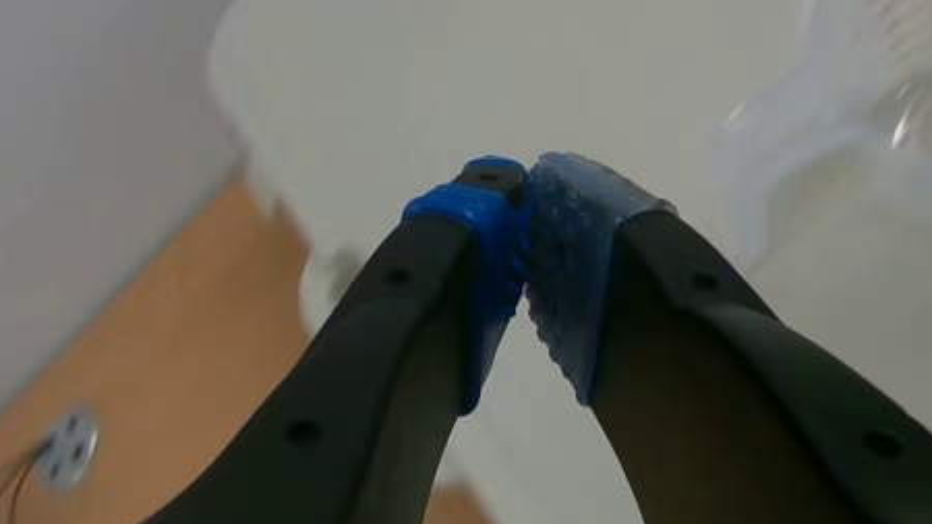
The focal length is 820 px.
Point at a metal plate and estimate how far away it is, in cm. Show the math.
Location: (63, 464)
Opposite edges: (51, 489), (88, 410)
Size in the image = sqrt((88 - 51)^2 + (489 - 410)^2) = 87 px
Physical size ≈ 7.7 cm
Depth = focal length * physical size / size in the image = 820 * 7.7 / 87 = 72.6 cm
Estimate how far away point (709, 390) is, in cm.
8.2
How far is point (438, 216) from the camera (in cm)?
10.9
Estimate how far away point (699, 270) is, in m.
0.094
